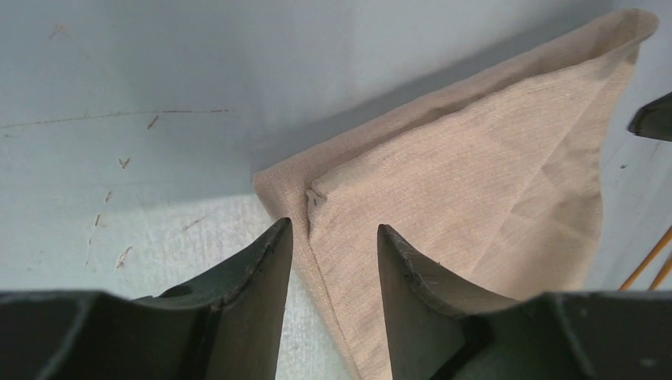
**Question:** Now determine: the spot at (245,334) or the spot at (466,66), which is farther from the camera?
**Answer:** the spot at (466,66)

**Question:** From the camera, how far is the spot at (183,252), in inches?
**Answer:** 6.1in

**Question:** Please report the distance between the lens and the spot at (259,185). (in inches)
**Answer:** 6.1in

